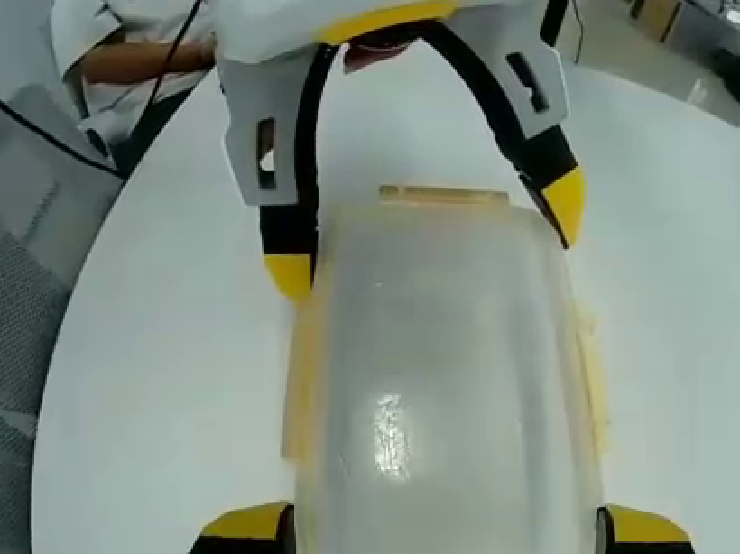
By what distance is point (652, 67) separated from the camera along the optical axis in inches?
85.59

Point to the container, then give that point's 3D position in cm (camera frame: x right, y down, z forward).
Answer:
[439,405], at (3.2, 6.0, 17.0)

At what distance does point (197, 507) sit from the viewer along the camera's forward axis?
165 millimetres

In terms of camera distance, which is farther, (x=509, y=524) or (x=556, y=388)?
(x=556, y=388)

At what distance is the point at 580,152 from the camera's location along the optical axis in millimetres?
301

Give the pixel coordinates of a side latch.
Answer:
[591, 387]

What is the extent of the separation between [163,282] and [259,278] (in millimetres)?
79

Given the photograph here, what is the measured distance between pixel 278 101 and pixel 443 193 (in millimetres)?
126

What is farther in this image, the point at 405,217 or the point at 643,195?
the point at 643,195

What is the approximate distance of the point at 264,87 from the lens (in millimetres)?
120

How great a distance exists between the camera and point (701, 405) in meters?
0.166

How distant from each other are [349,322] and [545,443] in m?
0.114

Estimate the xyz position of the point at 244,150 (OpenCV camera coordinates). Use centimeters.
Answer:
(-4.9, -4.9, 13.6)

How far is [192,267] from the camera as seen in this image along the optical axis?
252mm

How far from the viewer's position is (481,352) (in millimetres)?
181

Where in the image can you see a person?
(114,35)

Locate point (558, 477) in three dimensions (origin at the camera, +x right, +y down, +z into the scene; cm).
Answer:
(8.6, 9.4, 14.4)

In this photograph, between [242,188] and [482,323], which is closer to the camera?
[242,188]

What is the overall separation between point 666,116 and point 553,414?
46.6cm

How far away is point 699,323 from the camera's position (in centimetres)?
19.9
